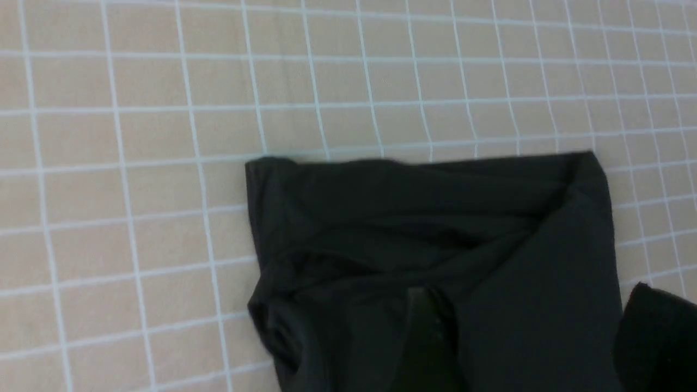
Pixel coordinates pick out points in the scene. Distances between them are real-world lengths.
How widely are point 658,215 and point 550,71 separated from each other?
19.4 centimetres

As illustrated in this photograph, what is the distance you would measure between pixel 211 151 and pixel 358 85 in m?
0.130

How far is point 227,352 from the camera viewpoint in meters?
0.342

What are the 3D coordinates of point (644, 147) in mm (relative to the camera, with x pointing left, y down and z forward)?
(-309, -57, 519)

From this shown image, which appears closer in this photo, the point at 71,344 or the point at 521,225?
the point at 71,344

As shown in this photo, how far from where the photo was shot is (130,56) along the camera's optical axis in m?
0.332

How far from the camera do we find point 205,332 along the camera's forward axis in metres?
0.337

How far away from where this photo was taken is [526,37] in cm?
47.2

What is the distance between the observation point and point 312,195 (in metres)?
0.356

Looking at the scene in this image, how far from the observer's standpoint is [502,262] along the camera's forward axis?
1.244ft

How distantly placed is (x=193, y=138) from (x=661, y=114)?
48.7 cm

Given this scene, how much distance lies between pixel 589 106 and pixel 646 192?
4.37 inches

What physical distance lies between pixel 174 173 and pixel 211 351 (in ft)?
0.409

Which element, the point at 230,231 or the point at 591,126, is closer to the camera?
the point at 230,231

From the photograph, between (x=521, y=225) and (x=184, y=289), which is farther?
(x=521, y=225)

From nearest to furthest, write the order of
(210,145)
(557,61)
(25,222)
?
(25,222) → (210,145) → (557,61)

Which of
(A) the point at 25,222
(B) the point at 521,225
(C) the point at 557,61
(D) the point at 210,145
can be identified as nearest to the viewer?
(A) the point at 25,222

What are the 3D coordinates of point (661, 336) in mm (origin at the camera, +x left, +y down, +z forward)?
(-65, 28, 103)

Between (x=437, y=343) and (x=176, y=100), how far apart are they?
0.302 m

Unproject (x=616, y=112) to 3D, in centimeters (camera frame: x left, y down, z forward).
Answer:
(-27.4, -9.2, 50.8)

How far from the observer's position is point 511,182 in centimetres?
42.9

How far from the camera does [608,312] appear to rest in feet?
1.412

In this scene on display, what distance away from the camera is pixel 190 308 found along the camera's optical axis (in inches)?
13.18
